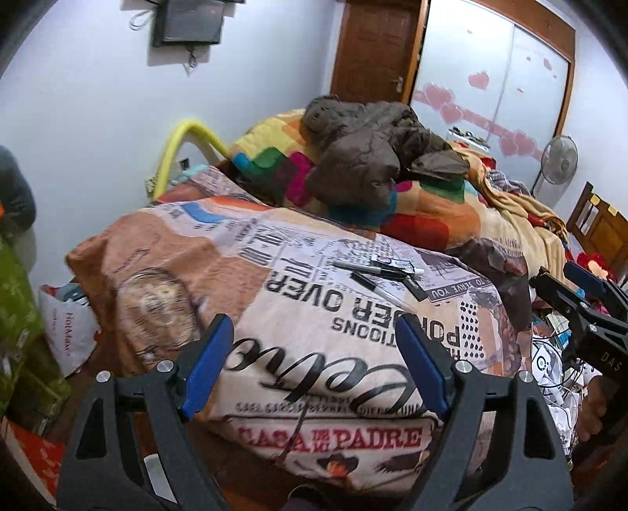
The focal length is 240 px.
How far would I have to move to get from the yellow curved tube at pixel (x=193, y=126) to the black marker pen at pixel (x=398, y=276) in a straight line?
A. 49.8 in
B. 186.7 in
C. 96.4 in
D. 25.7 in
A
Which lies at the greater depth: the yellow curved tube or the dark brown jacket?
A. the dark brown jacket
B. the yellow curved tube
B
